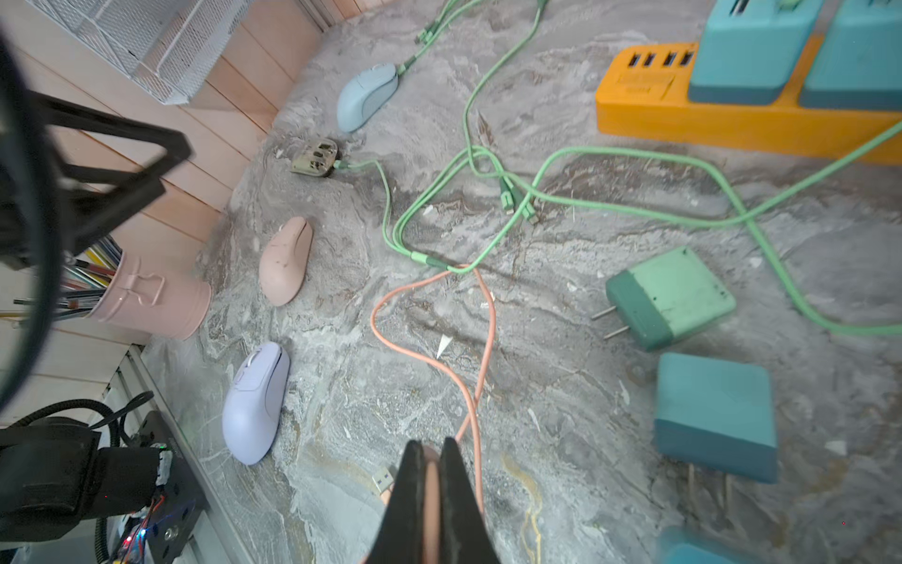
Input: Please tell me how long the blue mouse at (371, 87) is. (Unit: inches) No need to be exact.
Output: 4 in
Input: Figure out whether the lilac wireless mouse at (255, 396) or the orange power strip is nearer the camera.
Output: the orange power strip
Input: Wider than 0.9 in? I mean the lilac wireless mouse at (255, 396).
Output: yes
